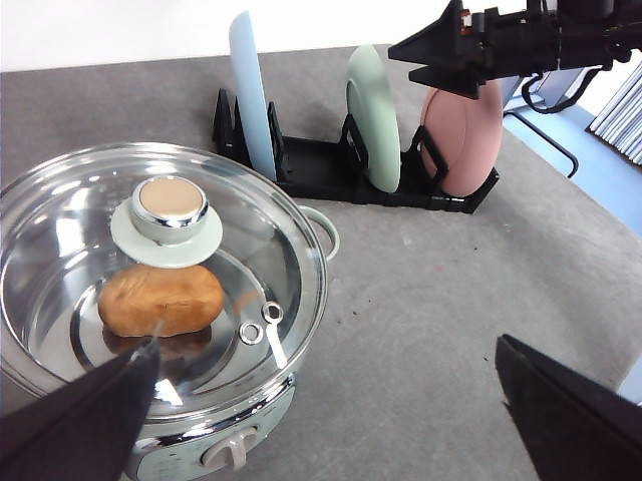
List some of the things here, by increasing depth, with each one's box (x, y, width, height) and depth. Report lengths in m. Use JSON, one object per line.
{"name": "glass pot lid", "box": [0, 143, 326, 276], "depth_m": 0.373}
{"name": "blue plate", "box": [229, 11, 47, 169], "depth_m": 0.476}
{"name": "green plate", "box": [346, 45, 55, 147], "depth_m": 0.552}
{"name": "black dish rack", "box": [213, 89, 287, 124], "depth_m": 0.672}

